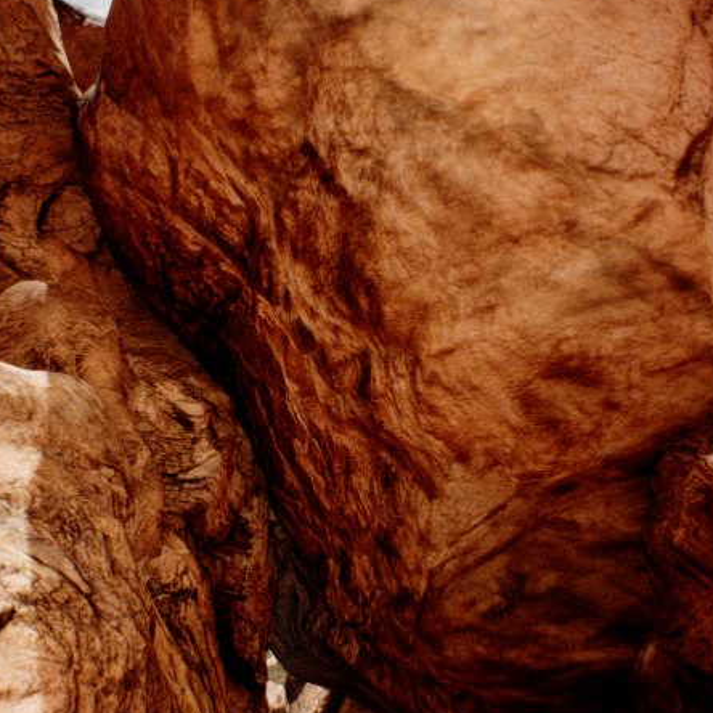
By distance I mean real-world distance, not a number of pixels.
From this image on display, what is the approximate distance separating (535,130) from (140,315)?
14012 millimetres

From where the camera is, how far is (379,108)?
10.1 metres

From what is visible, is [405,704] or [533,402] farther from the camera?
[405,704]

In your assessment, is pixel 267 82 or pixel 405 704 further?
pixel 405 704

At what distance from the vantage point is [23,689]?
4383 mm

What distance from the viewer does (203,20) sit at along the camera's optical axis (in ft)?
38.2

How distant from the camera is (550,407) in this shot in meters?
10.2

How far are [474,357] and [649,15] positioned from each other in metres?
7.63

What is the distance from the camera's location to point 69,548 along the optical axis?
6846 millimetres

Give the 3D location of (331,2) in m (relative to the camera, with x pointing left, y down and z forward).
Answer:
(0.48, -6.50, 10.38)

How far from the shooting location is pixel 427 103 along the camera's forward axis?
9.75 m

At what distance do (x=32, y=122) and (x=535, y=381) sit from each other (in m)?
17.6

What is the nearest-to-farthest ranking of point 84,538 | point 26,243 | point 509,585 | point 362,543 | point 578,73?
point 84,538 < point 578,73 < point 509,585 < point 362,543 < point 26,243

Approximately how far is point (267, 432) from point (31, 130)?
1229 cm

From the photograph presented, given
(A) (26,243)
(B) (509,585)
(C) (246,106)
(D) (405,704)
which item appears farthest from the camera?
(A) (26,243)

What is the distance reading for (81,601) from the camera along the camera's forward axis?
232 inches

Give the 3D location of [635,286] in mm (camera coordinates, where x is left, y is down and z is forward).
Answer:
(-5404, -1285, 10323)

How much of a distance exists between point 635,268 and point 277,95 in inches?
320

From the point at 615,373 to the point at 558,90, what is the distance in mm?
5228

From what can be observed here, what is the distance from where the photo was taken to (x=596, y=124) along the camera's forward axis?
10.1 meters

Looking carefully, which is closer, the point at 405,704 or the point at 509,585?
the point at 509,585

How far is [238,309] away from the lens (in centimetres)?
1534

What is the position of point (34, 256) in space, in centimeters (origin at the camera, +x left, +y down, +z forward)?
(930, -280, 1504)
